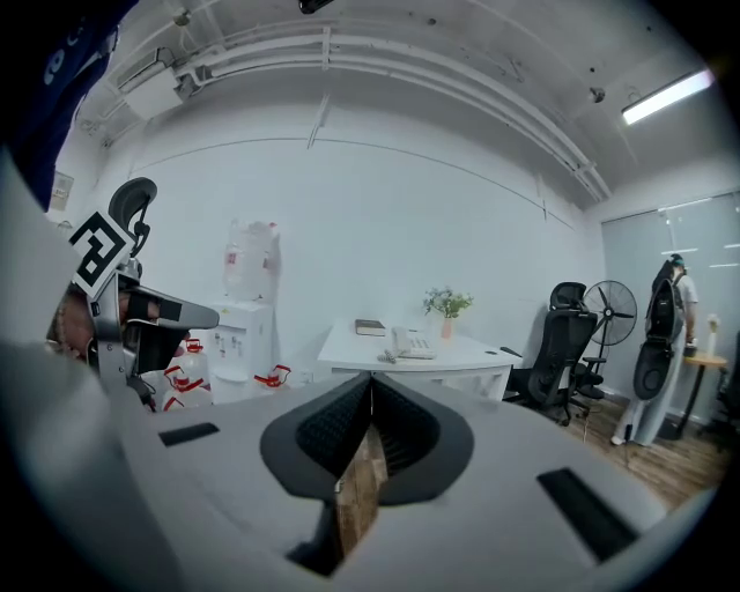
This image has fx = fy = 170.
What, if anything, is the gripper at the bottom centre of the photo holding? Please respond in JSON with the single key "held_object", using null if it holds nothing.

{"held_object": null}

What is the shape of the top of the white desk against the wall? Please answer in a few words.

Roughly rectangular

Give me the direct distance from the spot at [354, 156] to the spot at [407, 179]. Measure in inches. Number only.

17.3

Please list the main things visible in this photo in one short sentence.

The photo shows a white desk with a telephone, a book and a potted plant, as well as a water dispenser, large bottles, office chairs, a standing fan, and a person wearing a large black case.

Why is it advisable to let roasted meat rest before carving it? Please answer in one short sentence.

Resting allows the meat to retain more of its juices when it is carved.

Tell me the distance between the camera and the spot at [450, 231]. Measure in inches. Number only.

47.9

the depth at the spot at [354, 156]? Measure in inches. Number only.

44.2

